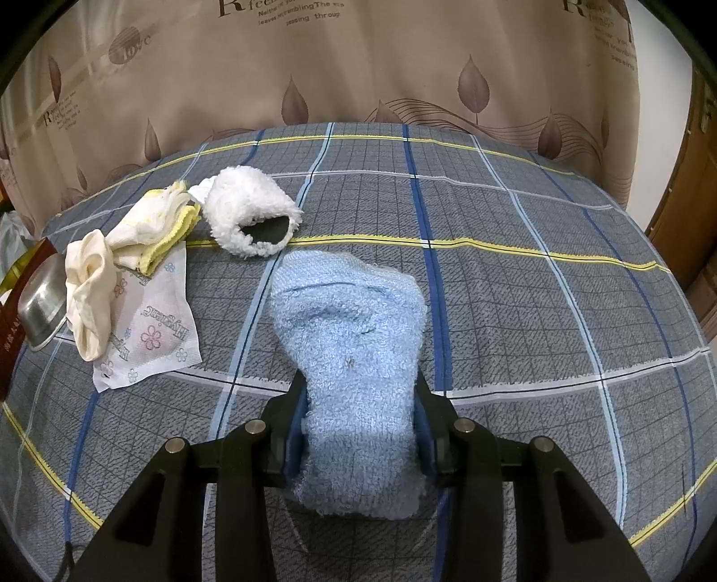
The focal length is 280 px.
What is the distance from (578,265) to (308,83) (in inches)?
15.63

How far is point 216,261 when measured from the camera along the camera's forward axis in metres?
0.185

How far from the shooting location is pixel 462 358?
13.1 cm

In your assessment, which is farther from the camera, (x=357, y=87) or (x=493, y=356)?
(x=357, y=87)

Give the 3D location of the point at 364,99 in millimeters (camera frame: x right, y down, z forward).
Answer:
(12, -292, 317)

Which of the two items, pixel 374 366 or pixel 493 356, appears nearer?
pixel 374 366

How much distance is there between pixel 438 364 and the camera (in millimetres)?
130

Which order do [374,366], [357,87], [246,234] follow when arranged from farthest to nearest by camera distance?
1. [357,87]
2. [246,234]
3. [374,366]

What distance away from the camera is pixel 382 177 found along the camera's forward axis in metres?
0.252

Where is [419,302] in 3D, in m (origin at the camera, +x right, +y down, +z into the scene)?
(0.028, 0.000, 0.121)

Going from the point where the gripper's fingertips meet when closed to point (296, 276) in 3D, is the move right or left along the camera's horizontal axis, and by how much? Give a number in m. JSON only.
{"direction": "left", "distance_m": 0.026}

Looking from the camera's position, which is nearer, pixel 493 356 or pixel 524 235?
pixel 493 356

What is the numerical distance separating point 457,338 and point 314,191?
18.3 cm

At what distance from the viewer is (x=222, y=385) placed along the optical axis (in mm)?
125

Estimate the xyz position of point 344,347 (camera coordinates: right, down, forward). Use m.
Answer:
(-0.005, 0.016, 0.103)

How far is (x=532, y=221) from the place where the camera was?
21.1 centimetres

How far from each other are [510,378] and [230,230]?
18.8 cm

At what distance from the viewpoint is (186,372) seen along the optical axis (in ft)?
0.422

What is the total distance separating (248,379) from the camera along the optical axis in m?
0.128

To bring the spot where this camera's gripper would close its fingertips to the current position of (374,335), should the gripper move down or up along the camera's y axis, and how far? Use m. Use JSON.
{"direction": "up", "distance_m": 0.025}

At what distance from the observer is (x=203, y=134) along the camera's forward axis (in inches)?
13.61

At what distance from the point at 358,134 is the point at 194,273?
11.04 inches

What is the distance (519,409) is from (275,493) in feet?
0.386

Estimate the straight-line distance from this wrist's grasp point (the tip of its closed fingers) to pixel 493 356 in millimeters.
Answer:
71

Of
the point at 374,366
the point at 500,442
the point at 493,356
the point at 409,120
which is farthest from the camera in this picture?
the point at 409,120

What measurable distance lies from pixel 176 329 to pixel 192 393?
0.040m

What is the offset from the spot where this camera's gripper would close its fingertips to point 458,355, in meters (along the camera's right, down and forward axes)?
(0.050, -0.010, 0.003)
